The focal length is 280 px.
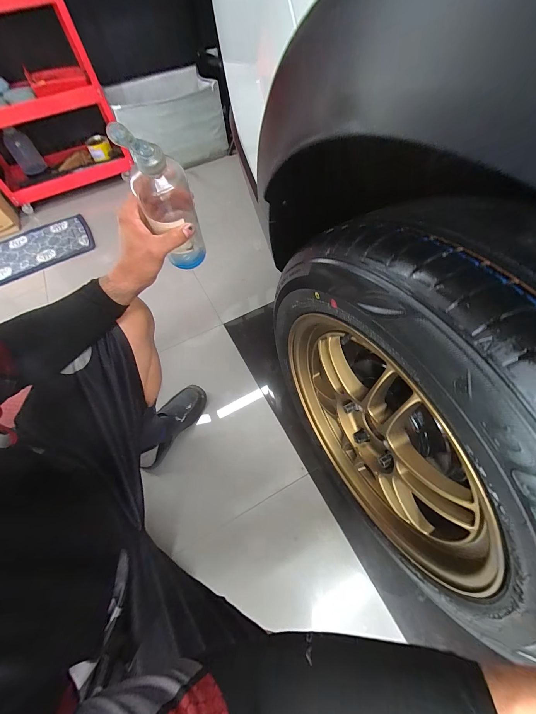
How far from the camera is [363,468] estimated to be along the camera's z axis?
624mm

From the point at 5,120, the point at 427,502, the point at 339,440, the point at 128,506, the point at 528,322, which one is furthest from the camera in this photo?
the point at 5,120

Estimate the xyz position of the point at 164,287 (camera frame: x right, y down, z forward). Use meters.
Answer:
(-0.738, -0.495, 1.964)

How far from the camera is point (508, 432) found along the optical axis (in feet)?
0.665

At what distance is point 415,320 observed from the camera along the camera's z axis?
0.242m

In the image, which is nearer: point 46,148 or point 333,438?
point 333,438

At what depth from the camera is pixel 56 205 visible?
1705mm

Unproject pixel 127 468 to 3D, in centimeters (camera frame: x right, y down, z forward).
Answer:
(-23.5, 18.6, 46.0)

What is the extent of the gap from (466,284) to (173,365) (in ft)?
3.203

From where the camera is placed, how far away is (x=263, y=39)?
0.563 metres

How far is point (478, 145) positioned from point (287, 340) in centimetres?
40.5

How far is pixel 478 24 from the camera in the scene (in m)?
0.187

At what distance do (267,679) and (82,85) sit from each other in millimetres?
2263

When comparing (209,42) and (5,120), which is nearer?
(5,120)

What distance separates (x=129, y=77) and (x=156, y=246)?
2.499 m

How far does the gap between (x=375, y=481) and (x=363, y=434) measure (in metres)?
0.139

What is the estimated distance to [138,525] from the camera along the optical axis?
0.435m

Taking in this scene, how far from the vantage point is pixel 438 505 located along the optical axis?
0.375m

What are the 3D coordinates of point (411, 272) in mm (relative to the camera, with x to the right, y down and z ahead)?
(128, -76, 246)

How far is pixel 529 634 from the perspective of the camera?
0.270 meters

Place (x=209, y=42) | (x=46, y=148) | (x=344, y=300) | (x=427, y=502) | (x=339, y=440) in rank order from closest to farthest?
(x=344, y=300), (x=427, y=502), (x=339, y=440), (x=209, y=42), (x=46, y=148)

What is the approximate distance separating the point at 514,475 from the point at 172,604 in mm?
456

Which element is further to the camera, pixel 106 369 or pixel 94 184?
pixel 94 184
